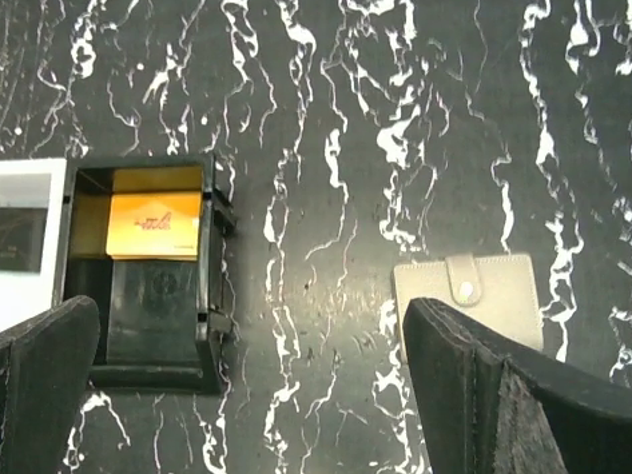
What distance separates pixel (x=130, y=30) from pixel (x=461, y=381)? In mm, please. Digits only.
515

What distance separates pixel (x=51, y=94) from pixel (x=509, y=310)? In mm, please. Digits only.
463

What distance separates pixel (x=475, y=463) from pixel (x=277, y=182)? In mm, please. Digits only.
379

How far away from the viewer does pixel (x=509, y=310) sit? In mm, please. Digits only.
404

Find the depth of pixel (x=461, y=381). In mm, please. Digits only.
108

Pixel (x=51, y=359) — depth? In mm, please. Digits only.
111

